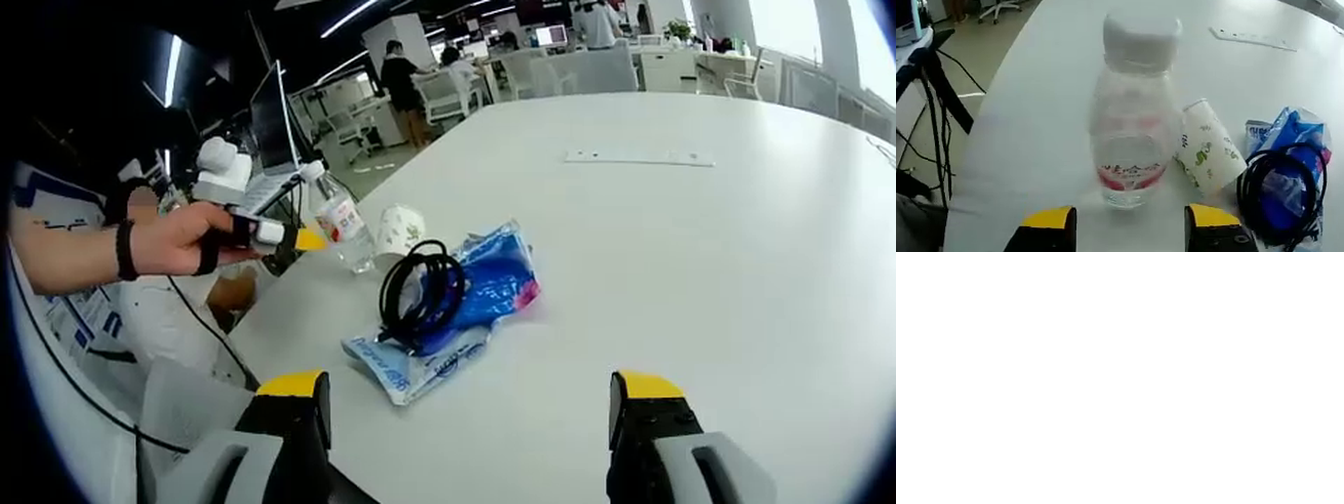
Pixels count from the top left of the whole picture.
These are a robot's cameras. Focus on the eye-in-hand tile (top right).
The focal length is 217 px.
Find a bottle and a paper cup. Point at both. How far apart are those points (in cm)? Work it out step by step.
Bottle: at (1132, 116), depth: about 9.9 cm
Paper cup: at (1208, 148), depth: about 18.1 cm
Difference across the image: about 7.5 cm
Depth difference = 18.1 - 9.9 = 8.2 cm
Straight-line distance = sqrt(difference across the image^2 + depth difference^2) = sqrt(7.5^2 + 8.2^2) = 11.1 cm
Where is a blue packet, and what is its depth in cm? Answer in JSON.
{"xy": [1304, 152], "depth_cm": 21.4}
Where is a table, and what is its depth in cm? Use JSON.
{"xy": [1074, 24], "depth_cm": 44.4}
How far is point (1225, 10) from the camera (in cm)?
58.6
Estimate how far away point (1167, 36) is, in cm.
7.3
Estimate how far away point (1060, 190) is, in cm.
20.5
